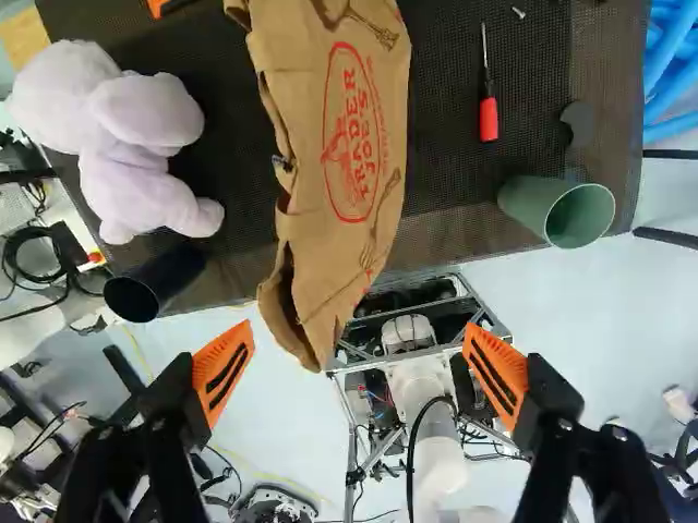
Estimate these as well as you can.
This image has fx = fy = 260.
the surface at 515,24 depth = 39 cm.
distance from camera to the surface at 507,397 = 13 cm.
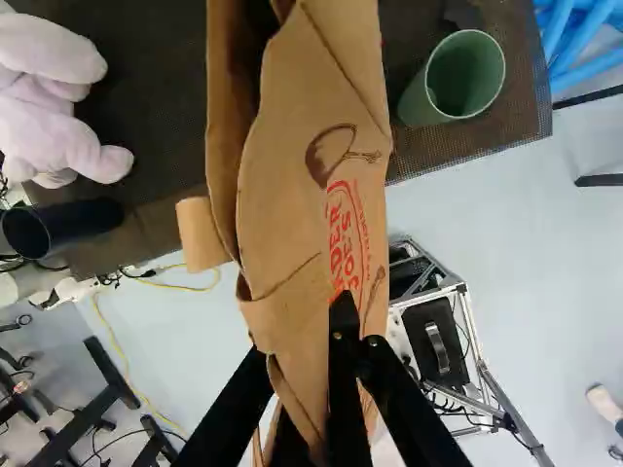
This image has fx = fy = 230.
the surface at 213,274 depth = 126 cm.
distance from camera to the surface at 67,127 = 38 cm.
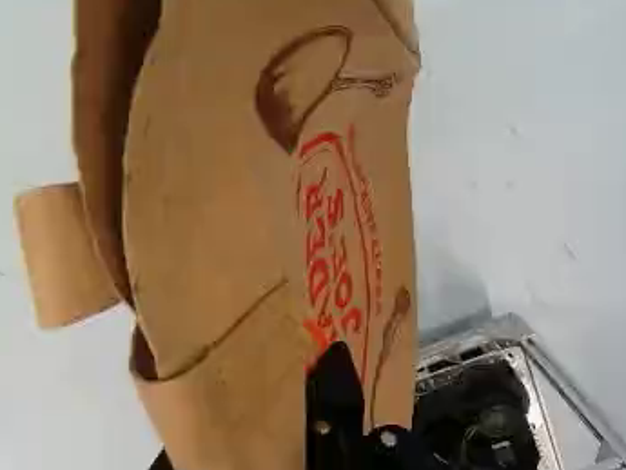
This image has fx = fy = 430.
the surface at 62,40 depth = 53 cm.
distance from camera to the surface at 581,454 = 72 cm.
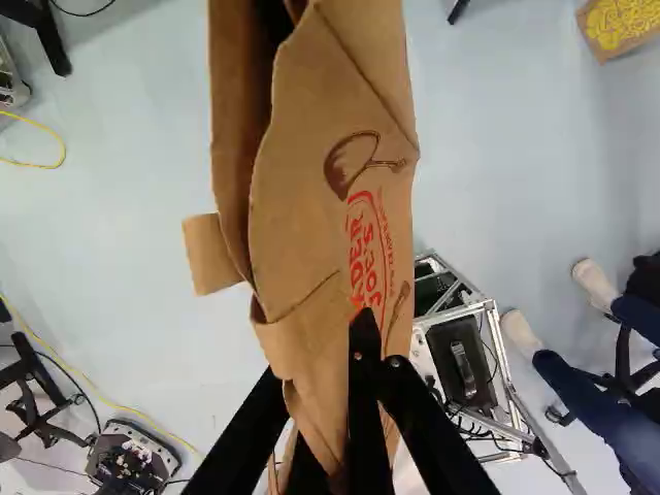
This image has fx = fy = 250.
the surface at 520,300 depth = 113 cm.
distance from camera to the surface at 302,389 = 11 cm.
